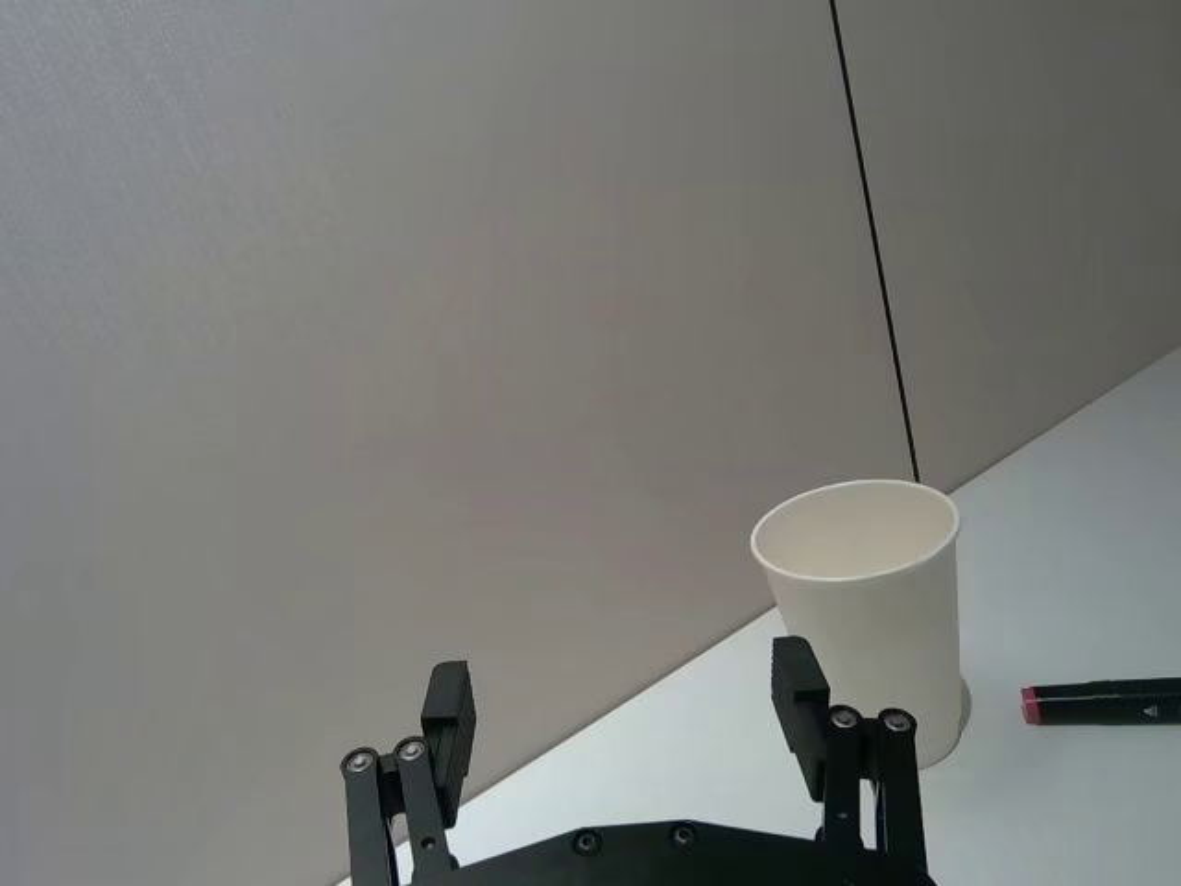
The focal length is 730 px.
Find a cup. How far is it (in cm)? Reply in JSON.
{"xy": [858, 598], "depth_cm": 28.6}
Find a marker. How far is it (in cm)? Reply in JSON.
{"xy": [1102, 702], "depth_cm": 31.0}
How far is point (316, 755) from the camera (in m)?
0.345
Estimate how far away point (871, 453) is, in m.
0.498
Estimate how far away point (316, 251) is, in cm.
32.1
